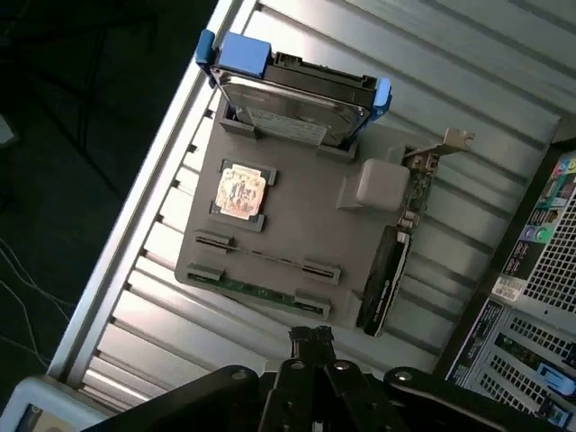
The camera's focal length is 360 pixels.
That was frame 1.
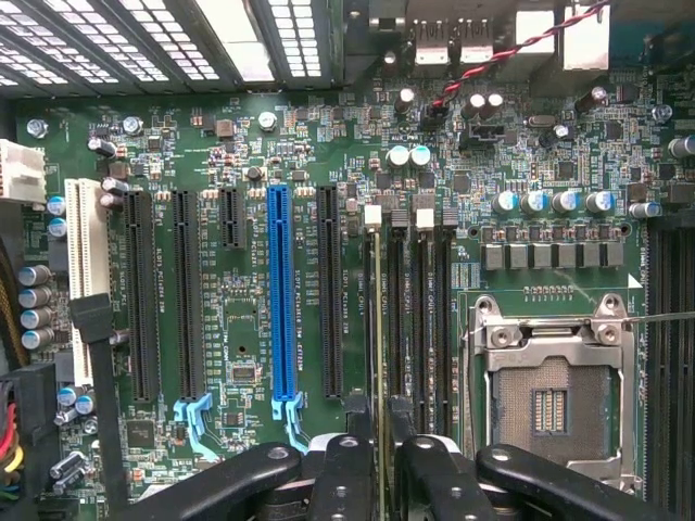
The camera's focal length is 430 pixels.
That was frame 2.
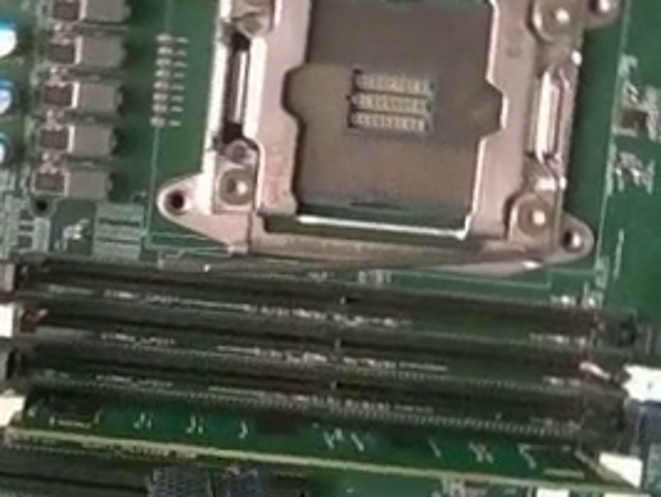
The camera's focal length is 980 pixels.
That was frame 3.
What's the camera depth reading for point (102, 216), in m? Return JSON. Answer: {"value_m": 0.229}
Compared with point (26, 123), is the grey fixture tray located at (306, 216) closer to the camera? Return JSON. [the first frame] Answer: {"value": true}
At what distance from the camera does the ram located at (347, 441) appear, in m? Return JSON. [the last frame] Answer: {"value_m": 0.245}
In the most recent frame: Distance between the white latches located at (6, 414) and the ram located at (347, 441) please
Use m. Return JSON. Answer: {"value_m": 0.083}
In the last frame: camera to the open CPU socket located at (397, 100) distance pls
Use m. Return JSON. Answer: {"value_m": 0.236}
